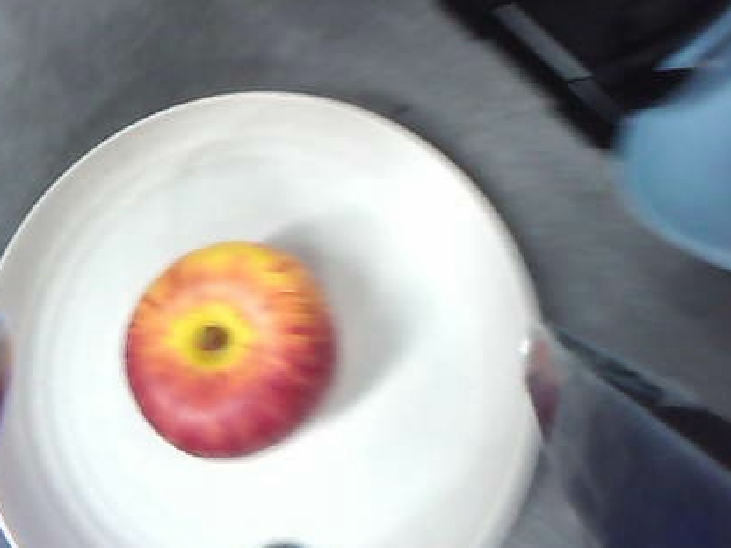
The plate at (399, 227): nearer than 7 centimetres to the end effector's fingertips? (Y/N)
N

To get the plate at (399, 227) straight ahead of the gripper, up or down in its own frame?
down

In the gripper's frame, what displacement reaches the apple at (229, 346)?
1.3 centimetres to the left; 5.8 centimetres down; 9.0 centimetres forward

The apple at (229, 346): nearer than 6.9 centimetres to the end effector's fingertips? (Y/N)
N

